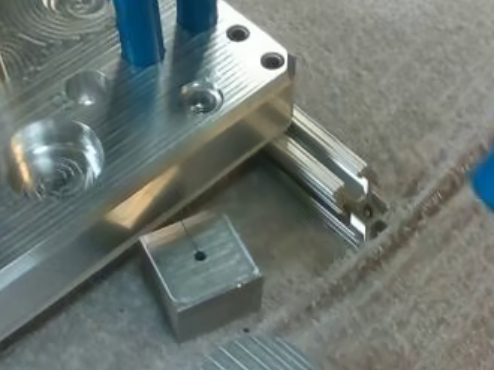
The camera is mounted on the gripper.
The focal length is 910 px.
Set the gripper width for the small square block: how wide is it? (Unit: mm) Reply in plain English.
The real width of the small square block is roughly 40 mm.

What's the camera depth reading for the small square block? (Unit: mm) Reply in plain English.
The camera is separated from the small square block by 374 mm.

